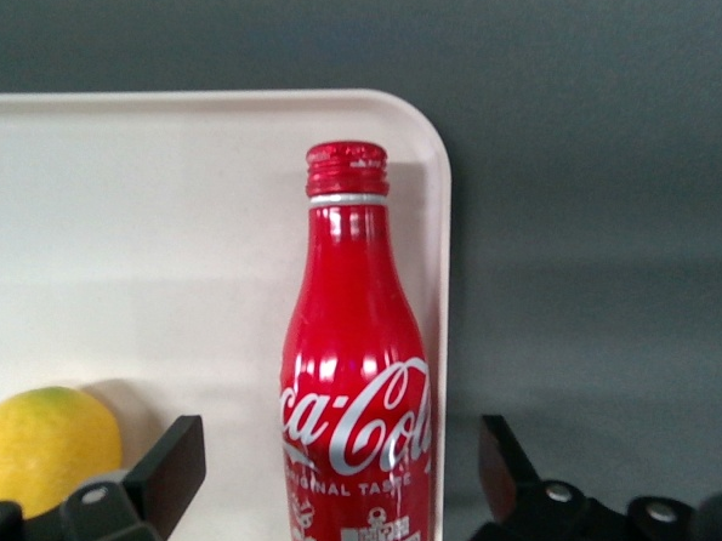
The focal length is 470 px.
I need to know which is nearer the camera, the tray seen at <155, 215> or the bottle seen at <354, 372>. The bottle
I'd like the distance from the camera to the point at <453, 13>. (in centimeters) 18.8 centimeters
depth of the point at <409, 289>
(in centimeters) 19.2 centimeters
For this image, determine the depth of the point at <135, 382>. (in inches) 8.0 inches
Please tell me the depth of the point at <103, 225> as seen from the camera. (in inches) 7.9 inches
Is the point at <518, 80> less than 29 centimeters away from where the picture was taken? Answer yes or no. Yes
